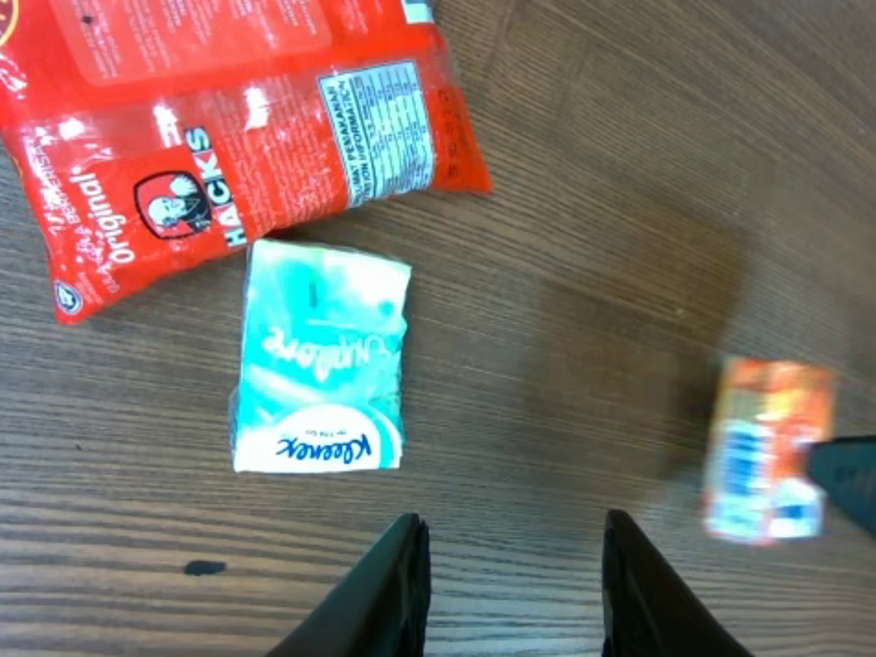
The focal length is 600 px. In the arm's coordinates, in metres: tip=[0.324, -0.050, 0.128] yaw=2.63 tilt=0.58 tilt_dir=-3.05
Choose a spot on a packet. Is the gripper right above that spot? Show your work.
Packet: pixel (317, 396)
Spot straight below the gripper: (347, 394)
Error right in the image ≈ -0.009 m
Error up in the image ≈ 0.000 m
Image right, in the arm's axes = (cos(yaw), sin(yaw)) = (cos(2.63), sin(2.63)) = (-0.872, 0.490)
Image up, in the arm's axes = (-sin(yaw), cos(yaw)) = (-0.490, -0.872)
Move = error right × image right + error up × image up = -0.009 × (-0.872, 0.490) + 0.000 × (-0.490, -0.872) = (0.008, -0.004) m
Target = tip + move = (0.324, -0.050) + (0.008, -0.004) = (0.332, -0.054) m
Length of the move = √(0.008² + (-0.004)²) = 0.009 m
Lined up (within 0.02 m)? 0.009 < 0.02, so yes
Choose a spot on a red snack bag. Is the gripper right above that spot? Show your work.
Red snack bag: pixel (210, 120)
Spot straight below the gripper: (347, 394)
Error right in the image ≈ -0.035 m
Error up in the image ≈ 0.081 m
Image right, in the arm's axes = (cos(yaw), sin(yaw)) = (cos(2.63), sin(2.63)) = (-0.872, 0.490)
Image up, in the arm's axes = (-sin(yaw), cos(yaw)) = (-0.490, -0.872)
Move = error right × image right + error up × image up = -0.035 × (-0.872, 0.490) + 0.081 × (-0.490, -0.872) = (-0.009, -0.088) m
Target = tip + move = (0.324, -0.050) + (-0.009, -0.088) = (0.315, -0.138) m
Length of the move = √((-0.009)² + (-0.088)²) = 0.088 m
Lined up (within 0.02 m)? 0.088 ≥ 0.02, so no
